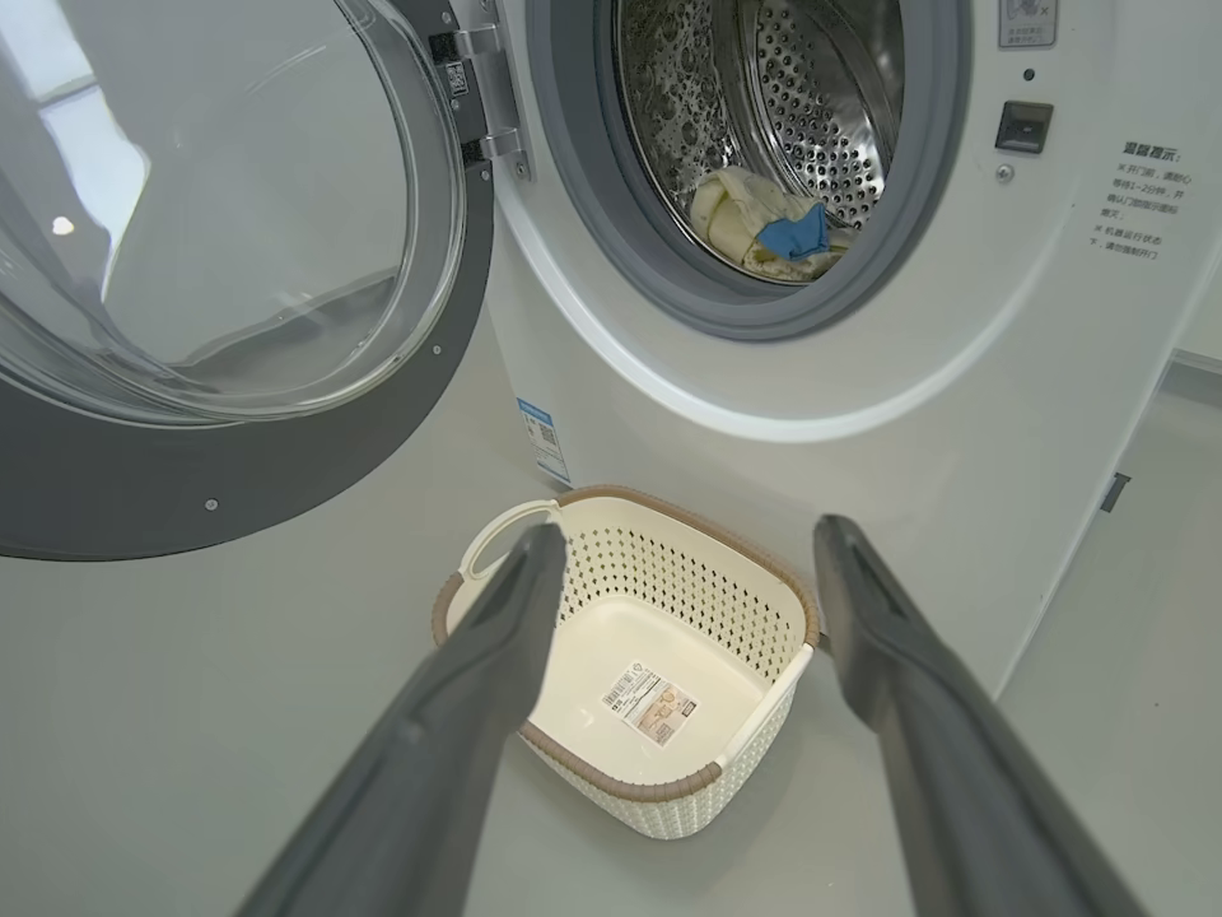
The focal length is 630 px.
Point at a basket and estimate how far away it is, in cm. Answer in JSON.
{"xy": [684, 641], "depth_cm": 61.9}
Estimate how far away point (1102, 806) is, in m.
0.484
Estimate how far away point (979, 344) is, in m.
0.345
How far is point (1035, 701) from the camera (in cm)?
55.2
